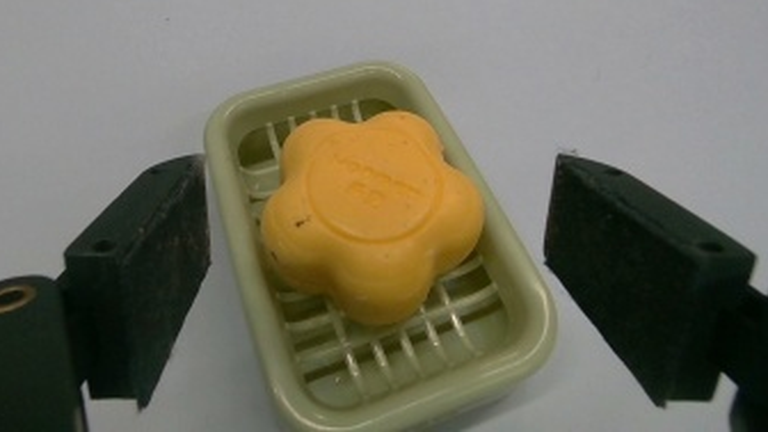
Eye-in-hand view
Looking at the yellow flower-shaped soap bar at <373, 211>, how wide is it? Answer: About 0.059 m.
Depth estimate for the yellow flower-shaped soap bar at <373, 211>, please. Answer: That's 0.135 m.
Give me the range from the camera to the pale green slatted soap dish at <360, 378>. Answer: 0.143 m.
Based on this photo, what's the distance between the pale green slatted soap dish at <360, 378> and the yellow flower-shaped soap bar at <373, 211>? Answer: Close to 0.050 m.
